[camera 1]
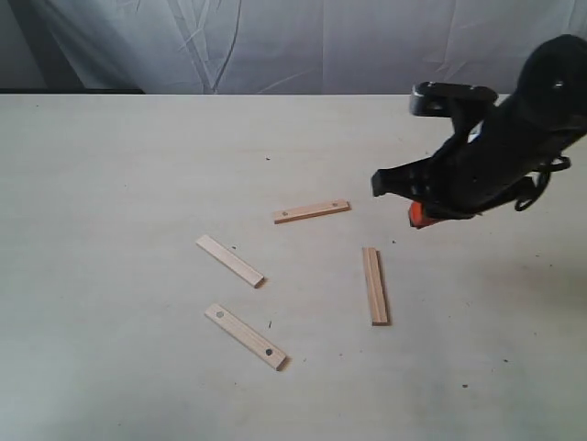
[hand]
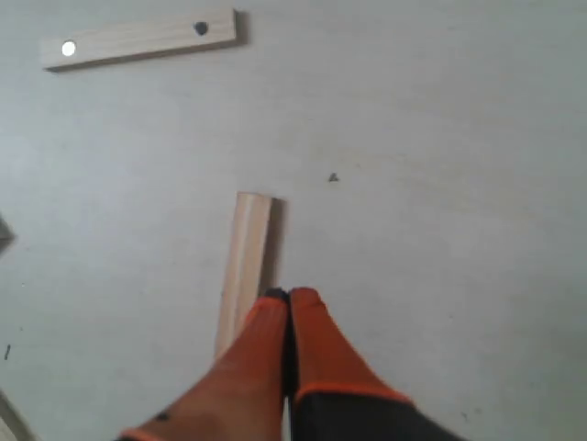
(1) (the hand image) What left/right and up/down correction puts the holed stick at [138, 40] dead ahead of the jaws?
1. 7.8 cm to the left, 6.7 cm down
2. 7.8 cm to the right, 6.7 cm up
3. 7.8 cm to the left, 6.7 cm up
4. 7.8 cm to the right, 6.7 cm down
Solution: 3
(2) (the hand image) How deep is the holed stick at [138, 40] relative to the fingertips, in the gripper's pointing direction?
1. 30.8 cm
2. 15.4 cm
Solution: 2
